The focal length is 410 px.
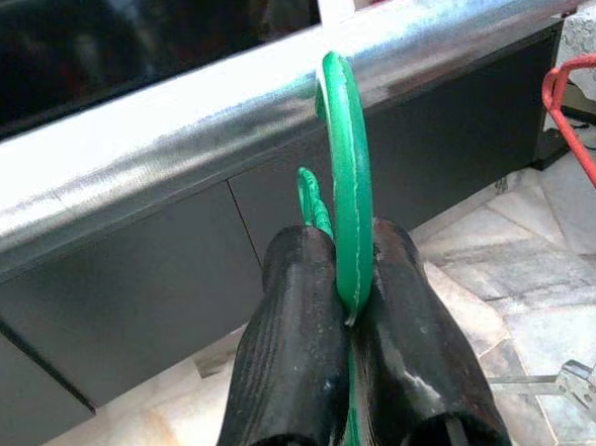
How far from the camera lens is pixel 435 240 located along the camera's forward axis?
1171 mm

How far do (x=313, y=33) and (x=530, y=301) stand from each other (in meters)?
1.049

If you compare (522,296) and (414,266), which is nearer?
(414,266)

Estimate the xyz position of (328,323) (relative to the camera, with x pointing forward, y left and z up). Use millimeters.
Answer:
(62, -5, -15)

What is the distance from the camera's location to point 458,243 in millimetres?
1143

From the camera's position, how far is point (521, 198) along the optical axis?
122.5cm

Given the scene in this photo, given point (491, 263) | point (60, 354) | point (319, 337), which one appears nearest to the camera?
point (319, 337)

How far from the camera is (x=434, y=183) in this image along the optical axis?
2.837ft

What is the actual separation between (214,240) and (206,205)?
2.79 inches

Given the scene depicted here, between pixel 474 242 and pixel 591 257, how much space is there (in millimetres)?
281

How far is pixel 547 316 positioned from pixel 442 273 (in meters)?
0.258

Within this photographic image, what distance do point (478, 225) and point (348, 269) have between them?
1232mm

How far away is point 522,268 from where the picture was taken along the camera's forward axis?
1.034 meters

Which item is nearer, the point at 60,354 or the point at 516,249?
the point at 60,354

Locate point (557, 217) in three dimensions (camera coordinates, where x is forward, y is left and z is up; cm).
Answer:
(113.5, -73.4, 1.4)

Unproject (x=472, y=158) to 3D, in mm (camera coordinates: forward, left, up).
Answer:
(882, -380, 141)

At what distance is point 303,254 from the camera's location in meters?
0.074

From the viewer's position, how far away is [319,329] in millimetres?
60

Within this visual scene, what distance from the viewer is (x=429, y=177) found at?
848mm

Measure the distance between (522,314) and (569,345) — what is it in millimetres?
110

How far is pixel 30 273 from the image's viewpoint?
56.1cm

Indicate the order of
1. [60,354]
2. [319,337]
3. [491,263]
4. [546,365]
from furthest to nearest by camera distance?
[491,263] > [546,365] > [60,354] > [319,337]

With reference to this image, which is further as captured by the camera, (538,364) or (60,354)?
(538,364)
